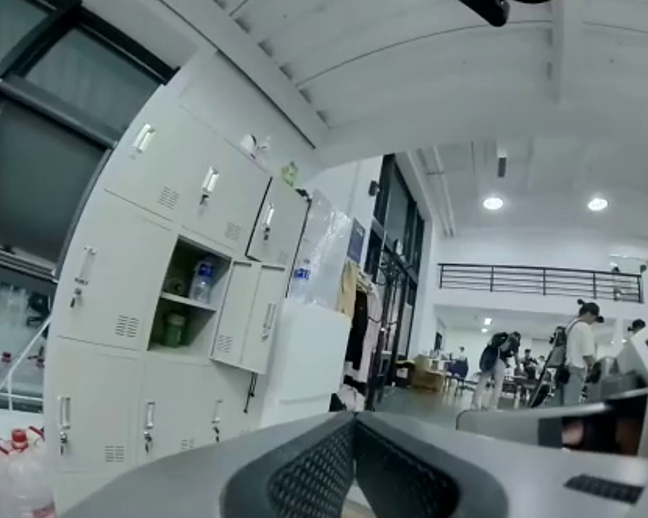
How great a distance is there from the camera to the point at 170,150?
764 millimetres

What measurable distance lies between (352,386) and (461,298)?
4.878 m

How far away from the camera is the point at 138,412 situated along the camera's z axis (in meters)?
0.584

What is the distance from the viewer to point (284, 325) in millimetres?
1115

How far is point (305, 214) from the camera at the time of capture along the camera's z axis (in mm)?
1330

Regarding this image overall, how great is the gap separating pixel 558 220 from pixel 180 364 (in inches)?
315.76

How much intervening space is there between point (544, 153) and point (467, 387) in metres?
5.401

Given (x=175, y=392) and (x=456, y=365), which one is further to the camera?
(x=456, y=365)

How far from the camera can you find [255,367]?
0.787 metres

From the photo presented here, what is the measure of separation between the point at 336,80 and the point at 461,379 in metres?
5.716

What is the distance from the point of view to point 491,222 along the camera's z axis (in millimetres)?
6024

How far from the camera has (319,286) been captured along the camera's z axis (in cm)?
138.4

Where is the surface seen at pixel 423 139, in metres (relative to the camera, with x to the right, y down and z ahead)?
(0.716, -0.908, 1.609)

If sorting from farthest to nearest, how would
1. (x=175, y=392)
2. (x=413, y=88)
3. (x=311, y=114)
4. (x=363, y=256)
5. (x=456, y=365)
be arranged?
(x=456, y=365) → (x=363, y=256) → (x=311, y=114) → (x=413, y=88) → (x=175, y=392)

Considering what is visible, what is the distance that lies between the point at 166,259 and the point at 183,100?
41.30 inches

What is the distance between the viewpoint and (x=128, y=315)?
0.630 m

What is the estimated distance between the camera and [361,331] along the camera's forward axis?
2.126 m

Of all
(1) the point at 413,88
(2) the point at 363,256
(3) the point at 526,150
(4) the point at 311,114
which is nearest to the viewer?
(1) the point at 413,88

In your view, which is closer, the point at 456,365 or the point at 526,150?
the point at 526,150

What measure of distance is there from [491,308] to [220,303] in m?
6.516

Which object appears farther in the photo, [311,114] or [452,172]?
[452,172]

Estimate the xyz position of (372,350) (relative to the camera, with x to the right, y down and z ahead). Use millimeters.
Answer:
(464, 878, 2125)

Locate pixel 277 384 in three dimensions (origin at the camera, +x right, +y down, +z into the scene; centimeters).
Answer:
(-23.3, 59.1, 101.6)
